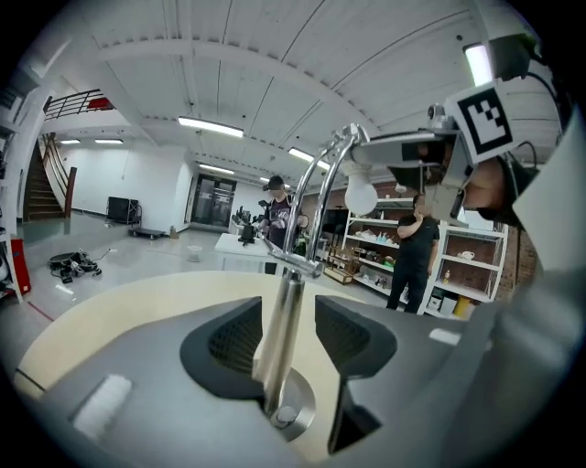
depth from camera for the spot at pixel x=181, y=242
1) 3.33 m 2) 5.87 m 3) 10.37 m
1
When you look at this photo, can you tell me which of the two, the spot at pixel x=298, y=139 or the spot at pixel x=197, y=198, is positioned farther away from the camera that took it?
1) the spot at pixel x=298, y=139 2) the spot at pixel x=197, y=198
2
What distance separates the spot at pixel x=222, y=164 from the spot at pixel x=298, y=139?
1) 3.30 m 2) 1.87 m
1
what depth is the spot at pixel x=222, y=164 at
1) 4.58 m 2) 2.56 m
1
